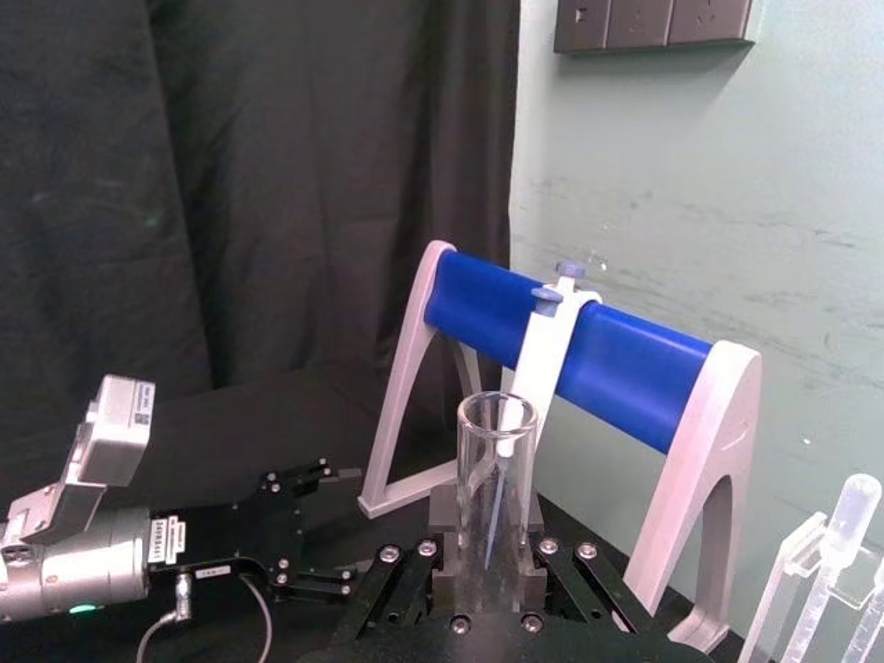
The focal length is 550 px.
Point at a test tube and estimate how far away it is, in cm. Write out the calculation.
Pixel: (495, 420)
Endpoints: (457, 501), (528, 504)
Size in the image = √((528 - 457)² + (504 - 501)²) = 71 px
True size ≈ 1.7 cm
Depth = focal length × true size / size in the image = 550 × 1.7 / 71 = 13.2 cm
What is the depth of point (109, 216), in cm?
61.7
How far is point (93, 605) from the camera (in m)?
0.328
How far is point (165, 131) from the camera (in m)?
0.618
